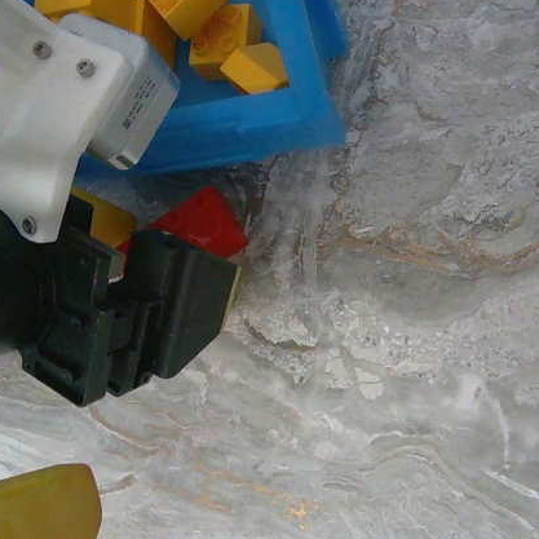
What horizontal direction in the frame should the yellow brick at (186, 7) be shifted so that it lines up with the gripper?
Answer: right
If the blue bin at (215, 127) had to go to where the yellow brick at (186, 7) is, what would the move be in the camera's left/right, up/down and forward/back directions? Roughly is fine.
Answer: left by 0.02m, then up by 0.06m, then forward by 0.02m
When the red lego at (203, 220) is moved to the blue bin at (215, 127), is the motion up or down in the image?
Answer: up
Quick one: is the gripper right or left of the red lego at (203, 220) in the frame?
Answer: right
